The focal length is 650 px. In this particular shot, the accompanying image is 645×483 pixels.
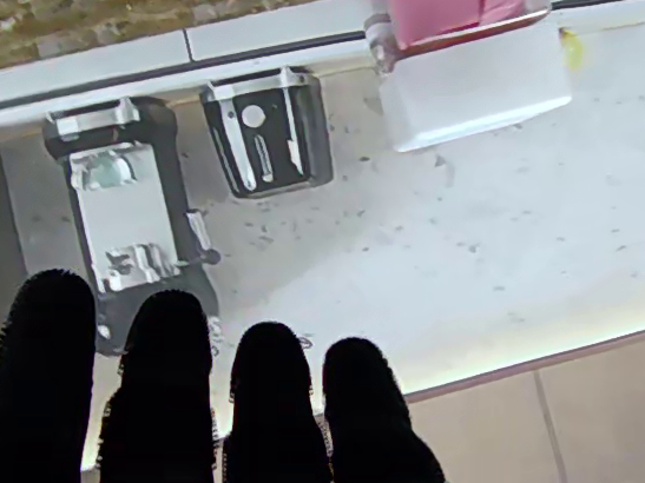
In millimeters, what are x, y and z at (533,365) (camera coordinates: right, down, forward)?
(199, 118, 621)

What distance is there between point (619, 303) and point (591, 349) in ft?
0.178

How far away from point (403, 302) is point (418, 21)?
401 millimetres

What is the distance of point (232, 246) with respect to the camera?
59.1 cm

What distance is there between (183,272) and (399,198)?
21.3cm

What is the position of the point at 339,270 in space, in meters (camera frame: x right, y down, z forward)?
(0.014, 0.027, 0.604)

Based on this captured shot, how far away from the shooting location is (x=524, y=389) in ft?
2.030

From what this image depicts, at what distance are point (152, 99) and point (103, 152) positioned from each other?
0.219 feet

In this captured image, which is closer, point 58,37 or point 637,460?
point 58,37

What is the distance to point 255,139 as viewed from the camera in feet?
1.945

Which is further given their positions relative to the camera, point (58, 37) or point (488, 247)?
point (488, 247)

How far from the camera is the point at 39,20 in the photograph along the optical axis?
0.398 meters

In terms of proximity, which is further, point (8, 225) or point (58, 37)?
point (8, 225)

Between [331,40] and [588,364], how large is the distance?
389 mm

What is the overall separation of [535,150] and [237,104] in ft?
0.965

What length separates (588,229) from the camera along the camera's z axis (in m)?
0.641

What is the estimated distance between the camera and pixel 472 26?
23.5 centimetres

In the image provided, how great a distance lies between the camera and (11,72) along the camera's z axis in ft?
1.838

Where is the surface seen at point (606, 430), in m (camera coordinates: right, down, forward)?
(0.268, 0.179, 0.624)

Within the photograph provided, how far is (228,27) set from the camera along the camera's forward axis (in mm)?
567

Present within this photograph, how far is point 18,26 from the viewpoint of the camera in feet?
1.324
